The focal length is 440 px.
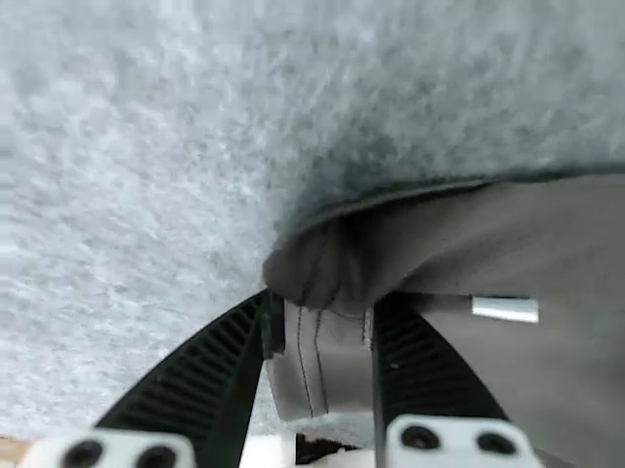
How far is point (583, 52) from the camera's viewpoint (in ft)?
0.281

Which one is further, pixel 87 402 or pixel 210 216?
pixel 87 402

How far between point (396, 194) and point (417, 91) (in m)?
0.026

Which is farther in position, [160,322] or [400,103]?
[160,322]

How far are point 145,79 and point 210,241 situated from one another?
4.6 cm

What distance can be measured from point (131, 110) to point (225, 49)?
0.024 metres

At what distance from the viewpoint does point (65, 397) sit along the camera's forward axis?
0.185 m

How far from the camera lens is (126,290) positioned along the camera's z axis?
13.3 centimetres

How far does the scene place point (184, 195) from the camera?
107mm

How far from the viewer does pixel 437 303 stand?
0.126 m

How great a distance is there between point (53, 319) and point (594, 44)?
0.526ft

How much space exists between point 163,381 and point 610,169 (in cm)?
11.3

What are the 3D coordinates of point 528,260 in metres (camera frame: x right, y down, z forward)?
(0.058, 0.008, 0.114)

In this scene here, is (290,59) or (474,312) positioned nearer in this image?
(290,59)

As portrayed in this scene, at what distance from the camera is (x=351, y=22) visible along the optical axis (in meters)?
0.080

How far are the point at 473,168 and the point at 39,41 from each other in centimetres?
9.2

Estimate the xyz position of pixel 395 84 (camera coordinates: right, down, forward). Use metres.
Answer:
(0.019, -0.029, 0.089)

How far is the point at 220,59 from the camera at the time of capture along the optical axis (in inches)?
3.28

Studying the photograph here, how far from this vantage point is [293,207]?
110 millimetres

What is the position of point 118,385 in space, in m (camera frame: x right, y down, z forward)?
(-0.073, 0.063, 0.179)

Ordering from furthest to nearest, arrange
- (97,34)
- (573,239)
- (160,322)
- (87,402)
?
(87,402), (160,322), (573,239), (97,34)

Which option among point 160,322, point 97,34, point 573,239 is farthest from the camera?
point 160,322

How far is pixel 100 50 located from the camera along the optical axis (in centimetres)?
8.1
